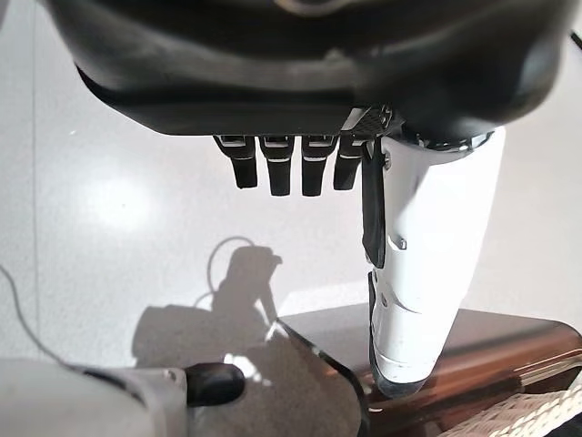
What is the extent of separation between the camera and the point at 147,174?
61.5 centimetres

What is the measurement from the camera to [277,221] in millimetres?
636

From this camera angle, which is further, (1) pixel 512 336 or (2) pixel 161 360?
(2) pixel 161 360

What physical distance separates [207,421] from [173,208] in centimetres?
38.7

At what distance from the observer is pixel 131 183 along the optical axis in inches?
23.70

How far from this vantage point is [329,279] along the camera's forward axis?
612 mm

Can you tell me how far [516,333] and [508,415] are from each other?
0.338 ft

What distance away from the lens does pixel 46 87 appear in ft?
2.076

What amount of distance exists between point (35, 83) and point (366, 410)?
85.5 centimetres

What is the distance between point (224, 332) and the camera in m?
0.538

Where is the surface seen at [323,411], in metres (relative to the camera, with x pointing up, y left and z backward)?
(-0.352, -0.047, -0.524)

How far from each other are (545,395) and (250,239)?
0.487m

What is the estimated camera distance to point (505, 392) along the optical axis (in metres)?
0.271

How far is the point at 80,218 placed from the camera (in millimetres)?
558

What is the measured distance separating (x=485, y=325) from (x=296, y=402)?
34.9cm

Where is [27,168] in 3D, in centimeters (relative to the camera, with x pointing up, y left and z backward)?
(8.7, 52.3, -57.1)

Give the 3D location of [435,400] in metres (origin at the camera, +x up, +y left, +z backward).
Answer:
(-0.160, -0.119, -0.251)

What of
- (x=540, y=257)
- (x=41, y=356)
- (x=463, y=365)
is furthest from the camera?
(x=540, y=257)

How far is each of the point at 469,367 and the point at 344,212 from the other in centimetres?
43.0

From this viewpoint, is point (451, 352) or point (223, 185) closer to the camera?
point (451, 352)

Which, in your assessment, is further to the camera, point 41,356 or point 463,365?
point 41,356

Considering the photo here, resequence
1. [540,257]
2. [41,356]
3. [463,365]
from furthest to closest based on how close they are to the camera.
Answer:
1. [540,257]
2. [41,356]
3. [463,365]

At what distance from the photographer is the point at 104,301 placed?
51.9cm
